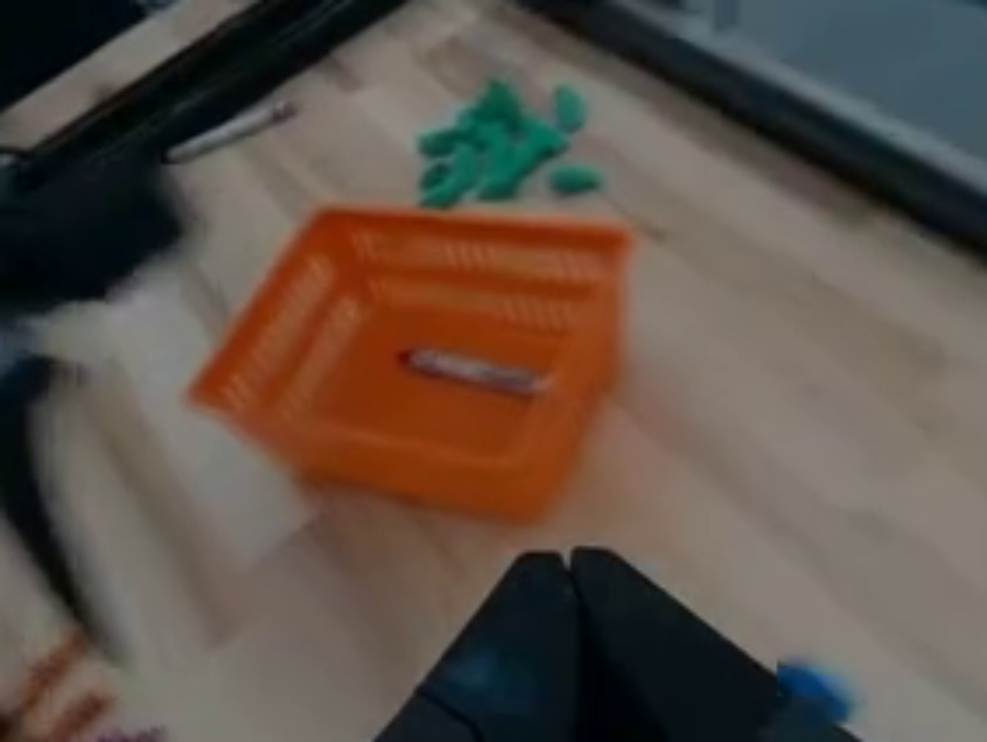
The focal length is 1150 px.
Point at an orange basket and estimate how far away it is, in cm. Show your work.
Position in the image: (397, 281)
Endpoints: (246, 309), (609, 382)
Apparent size = sqrt((609 - 246)^2 + (382 - 309)^2) = 370 px
Real size ≈ 15.3 cm
Depth = focal length * real size / apparent size = 1150 * 15.3 / 370 = 47.6 cm
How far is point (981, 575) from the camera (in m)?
0.35
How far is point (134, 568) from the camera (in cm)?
47.6
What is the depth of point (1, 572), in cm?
50.3
